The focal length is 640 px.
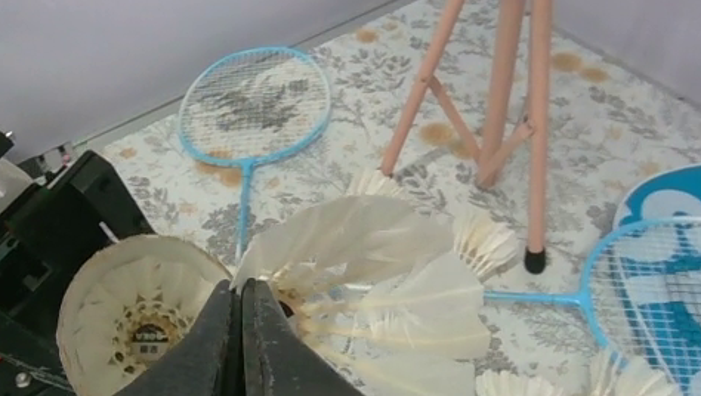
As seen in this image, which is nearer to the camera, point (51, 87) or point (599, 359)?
point (599, 359)

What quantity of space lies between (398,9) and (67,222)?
750 millimetres

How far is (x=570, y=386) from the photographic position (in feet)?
1.821

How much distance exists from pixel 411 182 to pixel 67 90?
0.480 m

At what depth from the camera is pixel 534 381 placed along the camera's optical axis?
55.1 centimetres

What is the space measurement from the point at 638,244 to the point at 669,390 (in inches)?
6.30

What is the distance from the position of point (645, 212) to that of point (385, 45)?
0.404 meters

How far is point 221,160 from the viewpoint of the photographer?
0.758 meters

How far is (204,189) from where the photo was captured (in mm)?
731

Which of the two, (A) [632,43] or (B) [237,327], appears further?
(A) [632,43]

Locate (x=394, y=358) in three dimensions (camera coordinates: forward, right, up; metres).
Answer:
(0.169, 0.011, -0.042)

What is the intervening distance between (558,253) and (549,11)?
0.245 m

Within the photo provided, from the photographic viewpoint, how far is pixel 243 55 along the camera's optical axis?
0.901 meters

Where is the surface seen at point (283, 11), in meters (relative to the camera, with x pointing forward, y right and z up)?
(0.956, -0.103, 0.279)

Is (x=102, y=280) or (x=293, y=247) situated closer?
(x=293, y=247)

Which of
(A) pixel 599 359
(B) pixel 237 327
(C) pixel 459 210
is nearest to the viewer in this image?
(B) pixel 237 327

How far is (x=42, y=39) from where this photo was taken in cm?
76.3

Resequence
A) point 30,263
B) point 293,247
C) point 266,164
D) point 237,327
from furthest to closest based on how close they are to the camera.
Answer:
point 266,164, point 30,263, point 293,247, point 237,327

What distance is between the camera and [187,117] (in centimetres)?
82.2

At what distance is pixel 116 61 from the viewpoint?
0.843 m

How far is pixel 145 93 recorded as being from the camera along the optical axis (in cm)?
90.2

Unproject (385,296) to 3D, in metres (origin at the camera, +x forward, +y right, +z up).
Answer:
(0.172, 0.008, -0.026)

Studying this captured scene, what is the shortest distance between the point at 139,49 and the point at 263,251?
0.770 m
